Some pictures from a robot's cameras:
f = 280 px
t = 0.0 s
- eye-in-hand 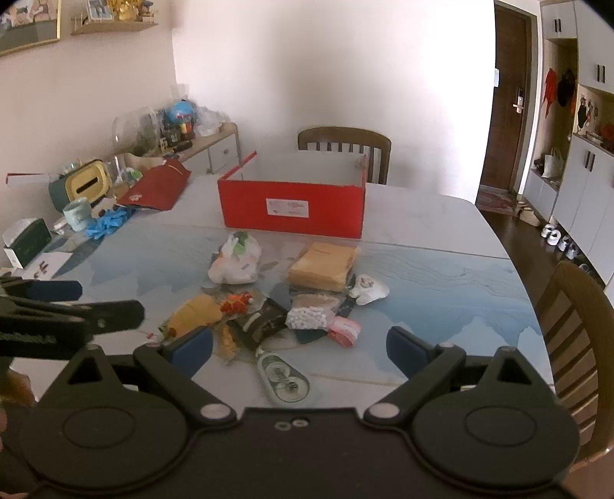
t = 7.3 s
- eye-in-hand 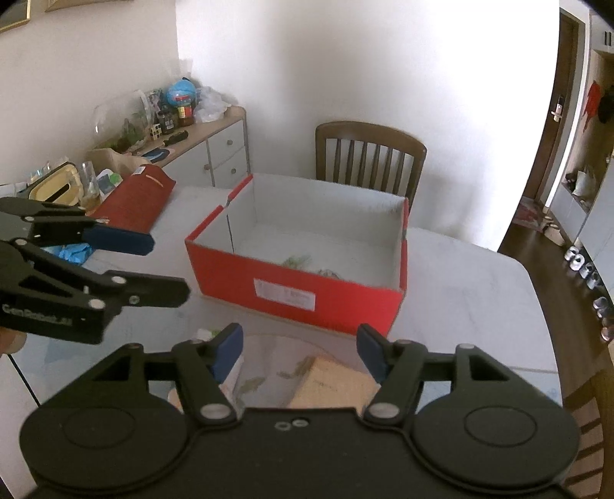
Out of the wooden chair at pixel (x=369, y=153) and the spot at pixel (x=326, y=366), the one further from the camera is the wooden chair at pixel (x=369, y=153).
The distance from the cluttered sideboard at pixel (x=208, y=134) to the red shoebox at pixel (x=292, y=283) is 33.7 in.
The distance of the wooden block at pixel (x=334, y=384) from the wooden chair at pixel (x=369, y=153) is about 40.2 in.
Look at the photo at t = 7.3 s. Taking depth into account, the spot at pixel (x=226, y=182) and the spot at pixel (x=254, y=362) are 38.0 in apart.
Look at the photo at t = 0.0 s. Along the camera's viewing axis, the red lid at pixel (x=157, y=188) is 27.9 in out.
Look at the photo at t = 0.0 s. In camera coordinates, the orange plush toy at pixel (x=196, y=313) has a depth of 13.1 in.
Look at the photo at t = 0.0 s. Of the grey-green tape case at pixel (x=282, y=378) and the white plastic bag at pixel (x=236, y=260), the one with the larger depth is the white plastic bag.
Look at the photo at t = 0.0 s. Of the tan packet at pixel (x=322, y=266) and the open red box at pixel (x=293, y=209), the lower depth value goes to the tan packet.
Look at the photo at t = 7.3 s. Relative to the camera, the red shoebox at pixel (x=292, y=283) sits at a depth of 13.0 in.
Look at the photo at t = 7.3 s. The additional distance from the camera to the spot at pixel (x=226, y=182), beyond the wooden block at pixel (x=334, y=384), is 33.8 in.
